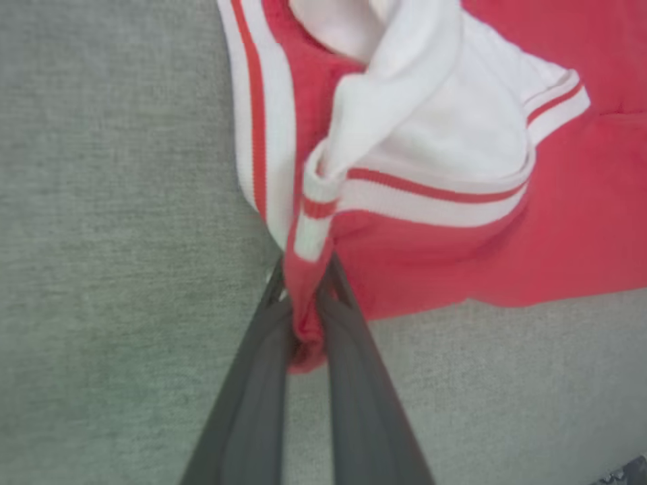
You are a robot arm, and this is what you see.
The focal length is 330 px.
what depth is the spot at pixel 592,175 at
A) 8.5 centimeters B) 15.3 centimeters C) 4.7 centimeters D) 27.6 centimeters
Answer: B
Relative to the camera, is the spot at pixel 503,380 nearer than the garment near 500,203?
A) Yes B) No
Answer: B
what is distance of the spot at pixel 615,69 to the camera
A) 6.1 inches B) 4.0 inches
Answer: A
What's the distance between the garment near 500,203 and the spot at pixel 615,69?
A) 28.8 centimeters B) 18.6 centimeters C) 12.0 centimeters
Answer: C
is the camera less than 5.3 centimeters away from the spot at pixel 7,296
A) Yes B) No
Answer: B
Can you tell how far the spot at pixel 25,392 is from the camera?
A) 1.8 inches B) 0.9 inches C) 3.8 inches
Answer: C
